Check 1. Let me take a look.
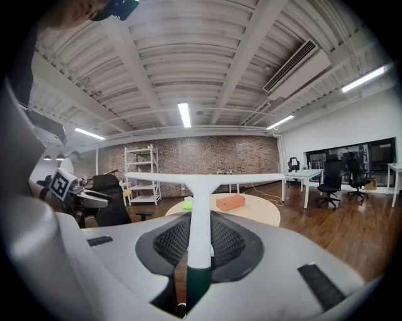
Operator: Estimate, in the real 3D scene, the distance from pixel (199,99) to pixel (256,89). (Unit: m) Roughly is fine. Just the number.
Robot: 1.5
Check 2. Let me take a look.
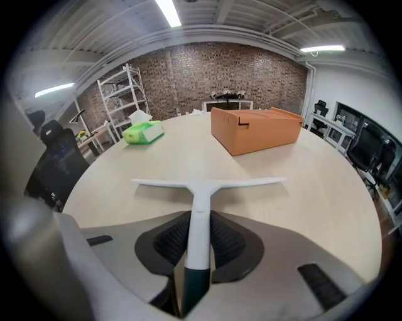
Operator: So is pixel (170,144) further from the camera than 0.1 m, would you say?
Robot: yes
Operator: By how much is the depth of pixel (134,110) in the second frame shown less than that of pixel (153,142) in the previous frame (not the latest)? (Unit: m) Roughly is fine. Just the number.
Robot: 1.0
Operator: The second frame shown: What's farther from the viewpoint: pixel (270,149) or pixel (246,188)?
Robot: pixel (270,149)
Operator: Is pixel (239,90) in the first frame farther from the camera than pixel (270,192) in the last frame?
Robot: yes
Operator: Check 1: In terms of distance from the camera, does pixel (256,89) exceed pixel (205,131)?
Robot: no
